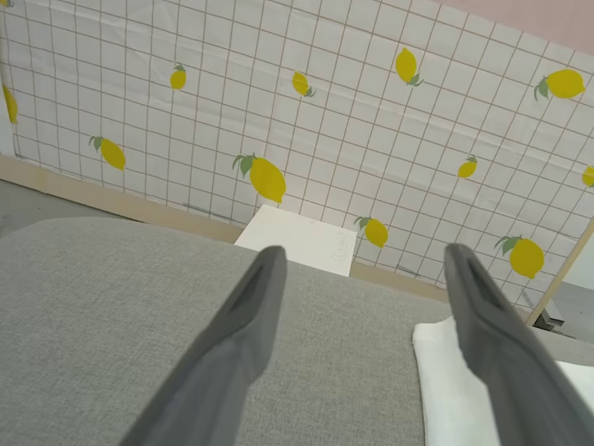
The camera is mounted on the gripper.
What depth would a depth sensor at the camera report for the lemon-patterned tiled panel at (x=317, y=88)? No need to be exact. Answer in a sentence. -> The range from the camera to the lemon-patterned tiled panel at (x=317, y=88) is 742 mm.
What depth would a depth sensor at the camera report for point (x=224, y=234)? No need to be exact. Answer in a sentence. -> The range from the camera to point (x=224, y=234) is 929 mm.
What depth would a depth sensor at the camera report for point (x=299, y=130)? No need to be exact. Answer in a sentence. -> The range from the camera to point (x=299, y=130) is 787 mm.
